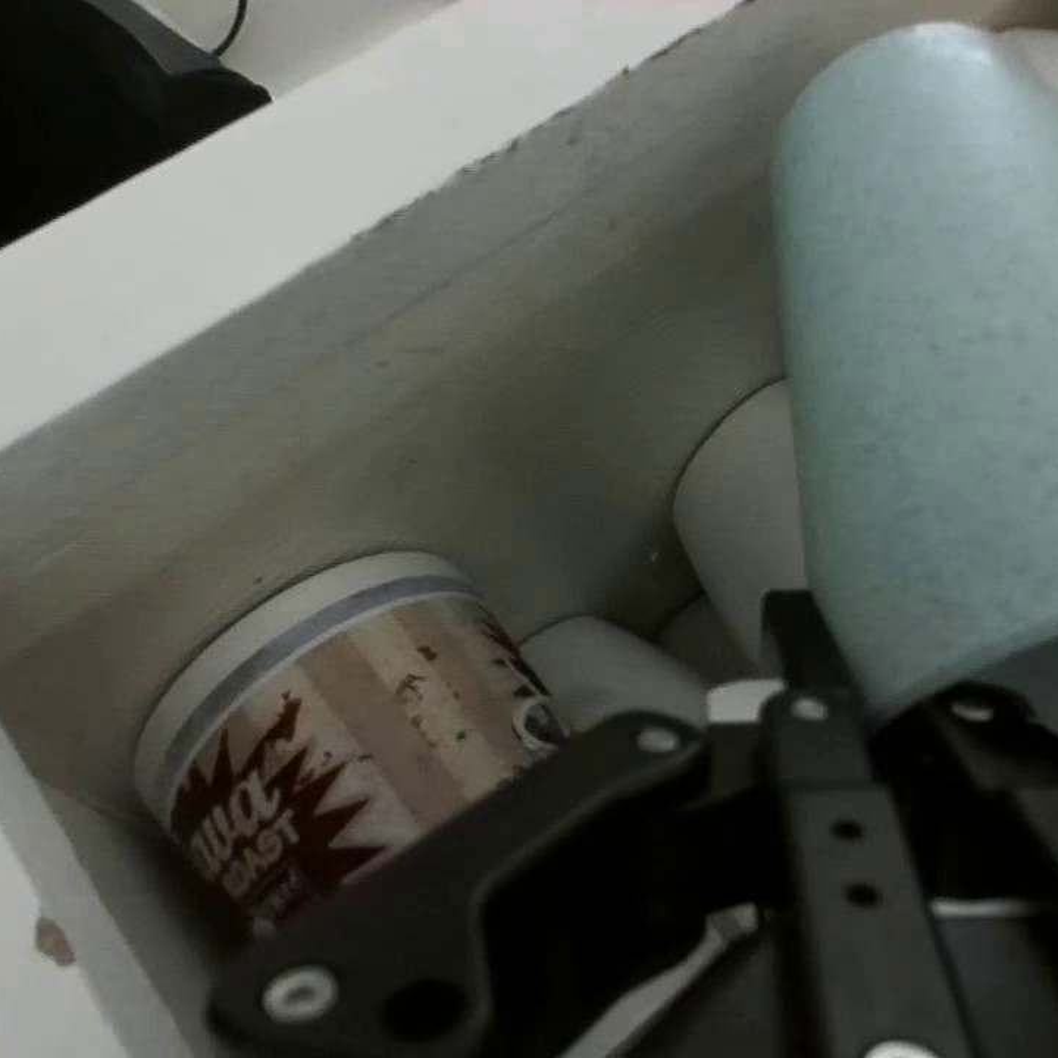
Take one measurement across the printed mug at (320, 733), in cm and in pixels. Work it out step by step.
Actual span: about 8.5 cm
Edges: (166, 834), (495, 621)
Span in pixels = sqrt((495 - 166)^2 + (834 - 621)^2) = 392 px
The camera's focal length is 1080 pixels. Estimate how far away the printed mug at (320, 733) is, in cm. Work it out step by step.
Depth = focal length * actual span / span in pixels = 1080 * 8.5 / 392 = 23.4 cm
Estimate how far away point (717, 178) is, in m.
0.241
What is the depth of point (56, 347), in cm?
17.2
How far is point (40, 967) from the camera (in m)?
0.131
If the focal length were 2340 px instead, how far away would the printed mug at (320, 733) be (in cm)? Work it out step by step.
Depth = focal length * actual span / span in pixels = 2340 * 8.5 / 392 = 50.7 cm
